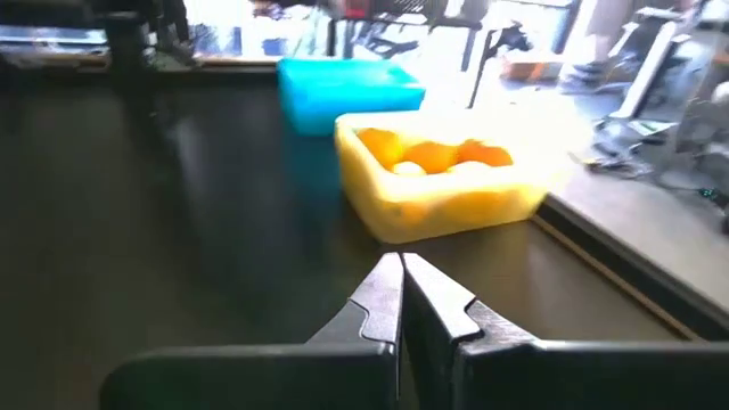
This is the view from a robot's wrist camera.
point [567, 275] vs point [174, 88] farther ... Point [174, 88]
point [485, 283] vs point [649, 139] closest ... Point [485, 283]
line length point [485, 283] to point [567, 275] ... 8 centimetres
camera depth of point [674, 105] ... 318 centimetres
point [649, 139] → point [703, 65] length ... 74 centimetres
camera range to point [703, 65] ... 245 centimetres
